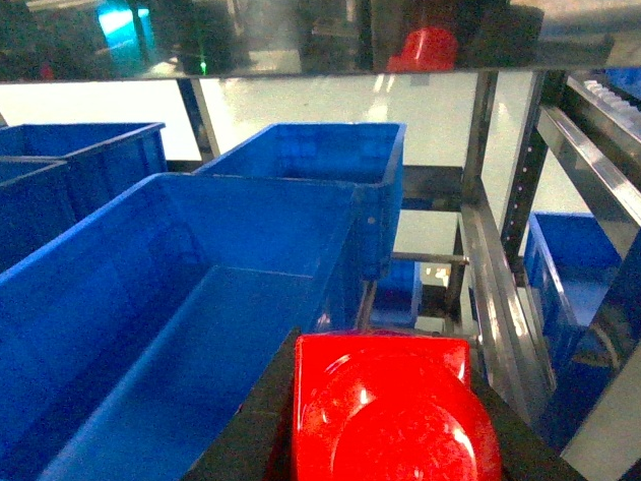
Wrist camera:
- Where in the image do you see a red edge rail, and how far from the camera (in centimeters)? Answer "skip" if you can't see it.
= skip
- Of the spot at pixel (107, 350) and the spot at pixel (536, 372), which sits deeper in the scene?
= spot at pixel (107, 350)
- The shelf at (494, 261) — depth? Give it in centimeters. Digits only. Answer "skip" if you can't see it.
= 67.8
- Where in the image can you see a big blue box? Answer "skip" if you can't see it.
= (118, 292)
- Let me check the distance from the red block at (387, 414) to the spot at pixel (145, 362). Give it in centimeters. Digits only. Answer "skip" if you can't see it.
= 52.2
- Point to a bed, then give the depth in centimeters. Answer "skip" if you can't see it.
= skip
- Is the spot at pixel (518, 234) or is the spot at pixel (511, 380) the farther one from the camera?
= spot at pixel (518, 234)
